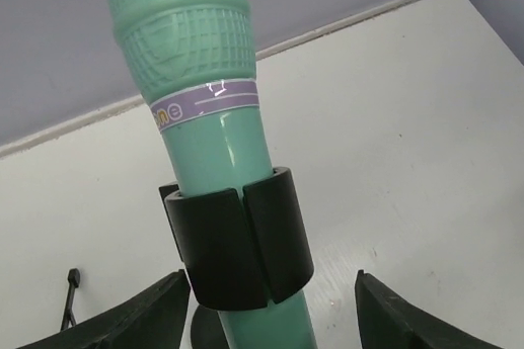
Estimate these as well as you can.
Please tell me the depth of the green microphone at <182, 35> as seen from the camera. In inches, please. No need to be exact.
4 inches

How far are the gripper fingertips from the black disc at <210, 344> (inches)? No need to be exact.
12 inches

Side offset from my fingertips to the green microphone at <182, 35> (inches)? No need to be exact.
1 inch to the left

